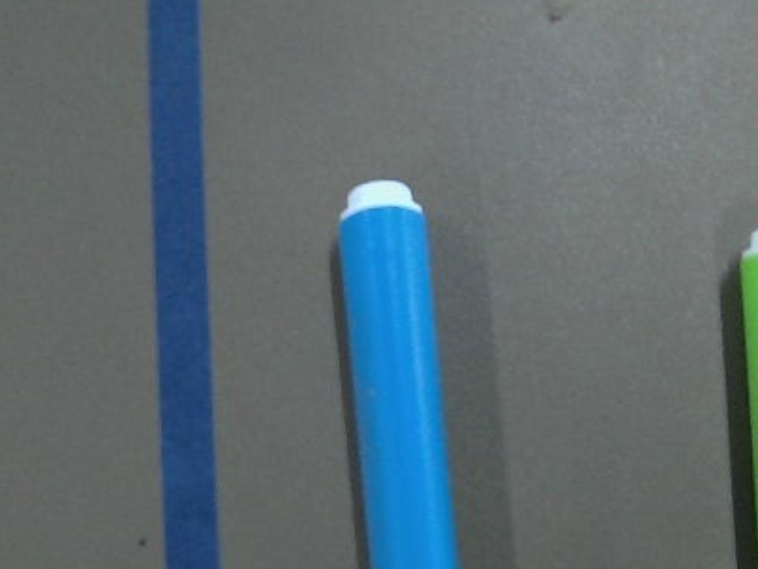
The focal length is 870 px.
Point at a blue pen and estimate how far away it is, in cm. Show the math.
Position in the image: (381, 230)
Edges: (368, 530), (452, 522)
Size in pixels = √((452 − 368)² + (530 − 522)²) = 84 px
True size ≈ 1.5 cm
Depth = focal length × true size / size in pixels = 870 × 1.5 / 84 = 15.5 cm
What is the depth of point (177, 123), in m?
0.167
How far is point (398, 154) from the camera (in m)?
0.166
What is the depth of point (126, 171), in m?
0.166
